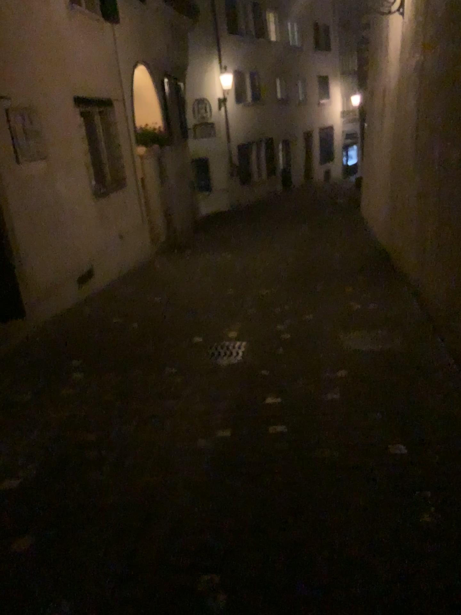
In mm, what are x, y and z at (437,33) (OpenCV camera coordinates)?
(1726, -2220, 4277)

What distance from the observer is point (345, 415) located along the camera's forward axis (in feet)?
10.3

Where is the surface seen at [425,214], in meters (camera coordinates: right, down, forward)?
(1.81, -0.80, 4.76)

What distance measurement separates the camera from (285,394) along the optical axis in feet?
11.8

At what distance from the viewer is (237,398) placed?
3.59 metres

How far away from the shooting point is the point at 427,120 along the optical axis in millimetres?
4551

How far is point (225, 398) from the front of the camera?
360 centimetres

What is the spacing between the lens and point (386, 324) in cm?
489

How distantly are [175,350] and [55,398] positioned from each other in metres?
1.22

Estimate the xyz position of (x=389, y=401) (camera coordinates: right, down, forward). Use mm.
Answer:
(1017, 640, 3279)

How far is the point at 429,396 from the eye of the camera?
3.27 m

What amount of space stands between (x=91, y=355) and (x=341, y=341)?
2.24 m

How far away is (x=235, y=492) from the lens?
2492 millimetres

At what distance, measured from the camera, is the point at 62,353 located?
15.6ft
